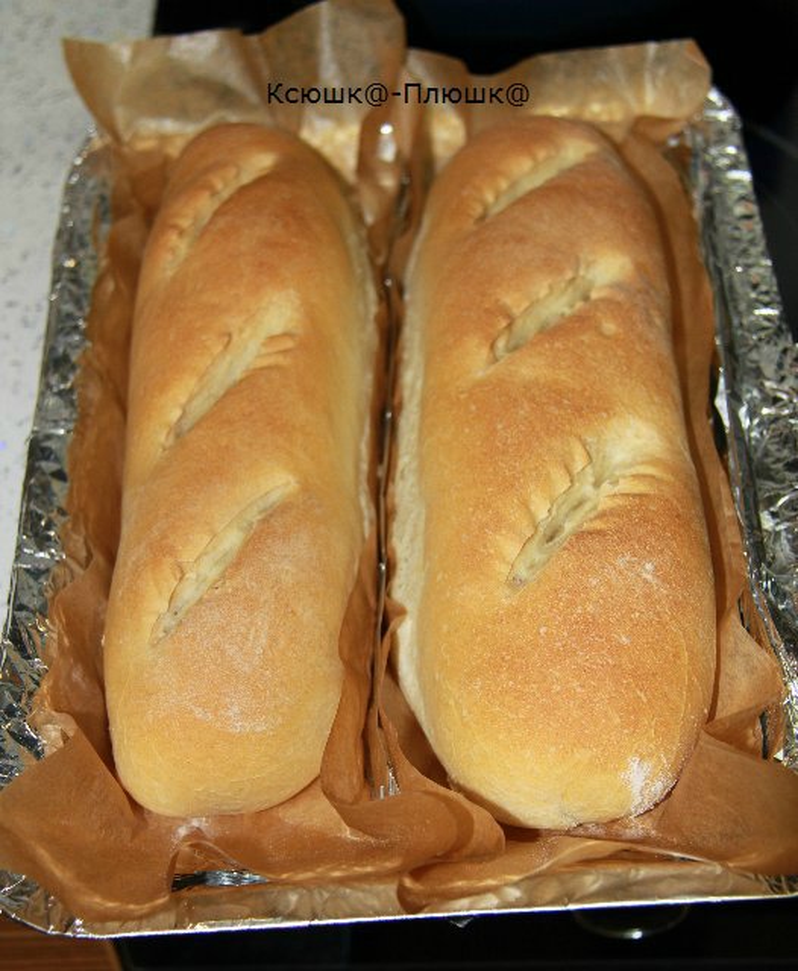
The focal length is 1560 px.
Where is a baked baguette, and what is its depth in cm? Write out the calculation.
Pixel: (549, 489)
Edges: (531, 119), (568, 823)
Span in the image = √((568 - 531)² + (823 - 119)²) = 705 px
Actual span ≈ 25.0 cm
Distance = focal length · actual span / span in the image = 1560 · 25.0 / 705 = 55.3 cm
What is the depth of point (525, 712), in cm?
51.3
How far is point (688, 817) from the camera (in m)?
0.515
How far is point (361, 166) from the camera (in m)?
0.692
